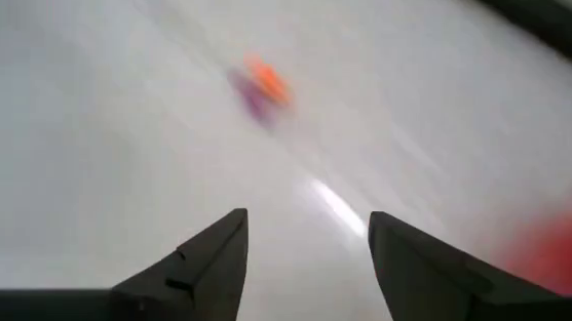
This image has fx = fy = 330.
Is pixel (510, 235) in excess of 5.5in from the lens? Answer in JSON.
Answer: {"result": true}
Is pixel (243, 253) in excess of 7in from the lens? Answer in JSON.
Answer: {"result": false}
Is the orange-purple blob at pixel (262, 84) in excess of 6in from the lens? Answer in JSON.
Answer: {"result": true}
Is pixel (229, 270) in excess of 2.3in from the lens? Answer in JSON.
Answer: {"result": true}
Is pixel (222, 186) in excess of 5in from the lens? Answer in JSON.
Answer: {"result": true}
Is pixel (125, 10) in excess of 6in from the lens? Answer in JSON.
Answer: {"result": true}
